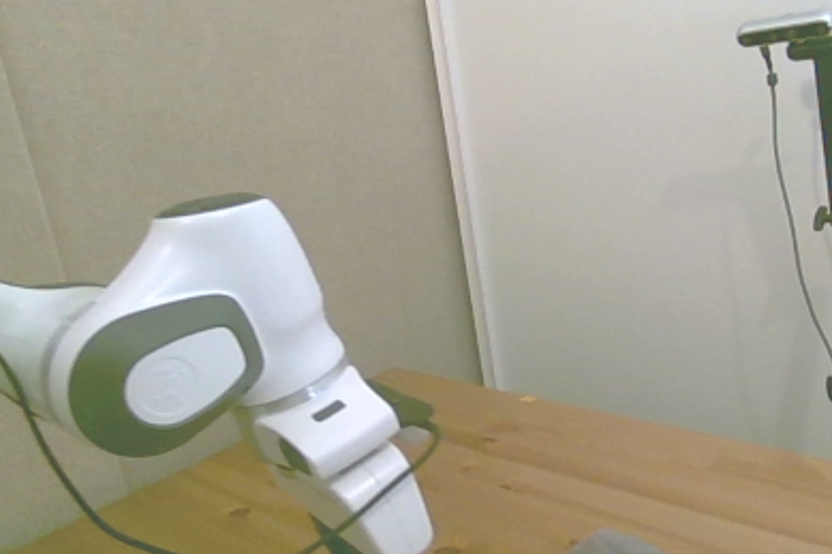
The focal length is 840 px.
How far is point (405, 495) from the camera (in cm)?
54.6
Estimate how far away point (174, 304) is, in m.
0.491
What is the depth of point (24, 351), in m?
0.526
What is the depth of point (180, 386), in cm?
48.3
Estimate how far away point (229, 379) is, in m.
0.502
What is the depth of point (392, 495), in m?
0.541
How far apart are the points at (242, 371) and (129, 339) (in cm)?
6.8
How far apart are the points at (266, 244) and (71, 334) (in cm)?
12.1
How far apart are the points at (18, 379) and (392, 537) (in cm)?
25.6
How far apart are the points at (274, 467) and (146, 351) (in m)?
0.229
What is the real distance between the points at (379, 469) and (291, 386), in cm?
7.9
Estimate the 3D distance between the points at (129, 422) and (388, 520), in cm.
16.8
